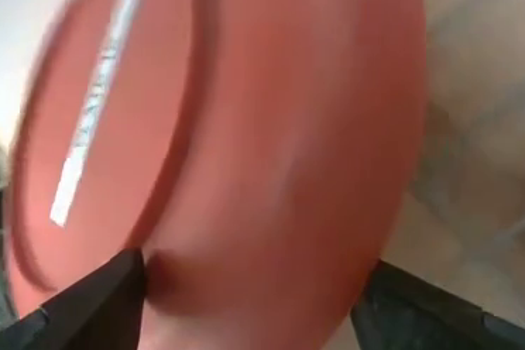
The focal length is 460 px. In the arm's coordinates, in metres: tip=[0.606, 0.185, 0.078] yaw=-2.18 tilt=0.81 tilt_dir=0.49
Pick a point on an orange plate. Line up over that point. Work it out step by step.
Orange plate: at (229, 157)
Spot straight below the gripper: (246, 270)
Gap right in the picture ≈ 0.005 m (measured parallel to the ground, though from here the point appears left of the landing spot)
Gap up in the picture ≈ 0.026 m
Picture right, in the arm's axes = (cos(yaw), sin(yaw)) = (cos(-2.18), sin(-2.18)) = (-0.572, -0.820)
Picture up, in the arm's axes = (-sin(yaw), cos(yaw)) = (0.820, -0.572)
Move = gap right * picture right + gap up * picture up = 0.005 * (-0.572, -0.820) + 0.026 * (0.820, -0.572) = (0.018, -0.019) m
Goal = tip + move = (0.606, 0.185) + (0.018, -0.019) = (0.624, 0.166) m
Distance to move = sqrt(0.018^2 + (-0.019)^2) = 0.026 m
Already lined up (within 0.02 m)? 0.026 >= 0.02, so no
